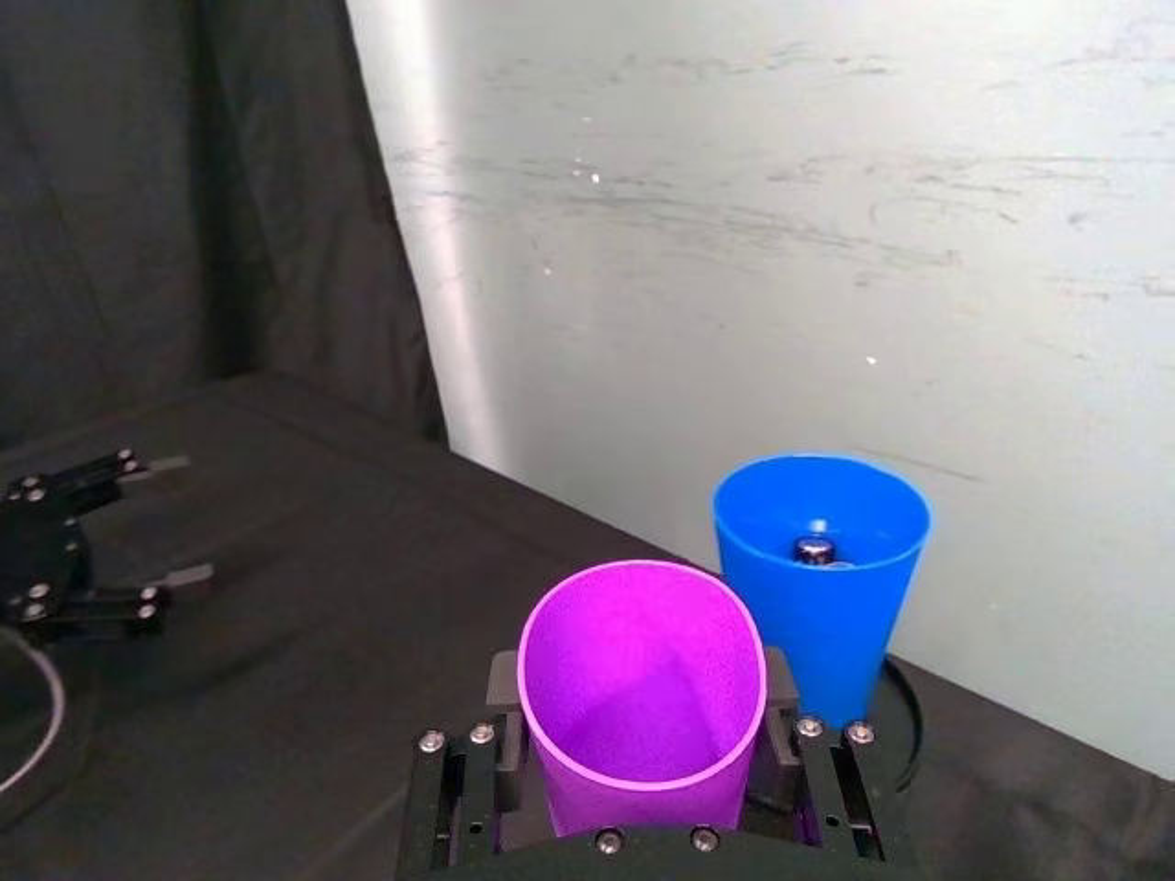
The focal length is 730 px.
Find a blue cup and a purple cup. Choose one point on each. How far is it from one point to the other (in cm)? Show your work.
Blue cup: at (830, 615), depth ~ 19.9 cm
Purple cup: at (643, 669), depth ~ 17.2 cm
Offset across the image ~ 5.4 cm
Depth offset = 19.9 - 17.2 = 2.7 cm
Distance = sqrt(offset across the image**2 + depth offset**2) = sqrt(5.4**2 + 2.7**2) = 6.0 cm
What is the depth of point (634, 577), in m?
0.163
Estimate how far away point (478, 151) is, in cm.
87.8
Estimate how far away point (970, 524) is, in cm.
65.1
